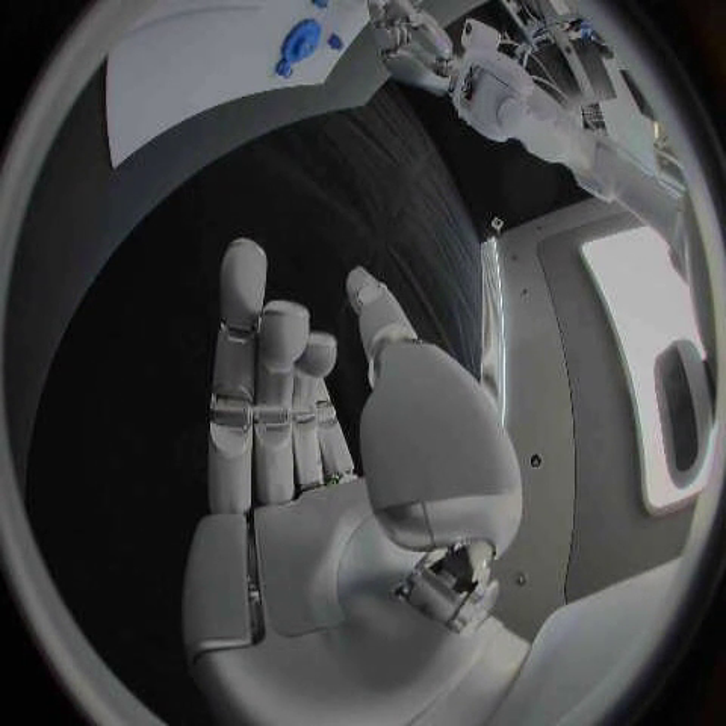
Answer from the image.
Can you measure point (505, 224) to point (492, 375)?
(A) 1.21 meters (B) 2.05 meters (C) 0.72 meters (D) 3.46 meters
=> (B)
Depth reading at point (492, 375)?
(A) 1.31 meters (B) 2.12 meters (C) 3.43 meters
=> (A)
I want to know how far point (505, 224) is from the camera.
(A) 2.09 meters (B) 0.67 meters (C) 1.18 meters (D) 3.71 meters
=> (A)
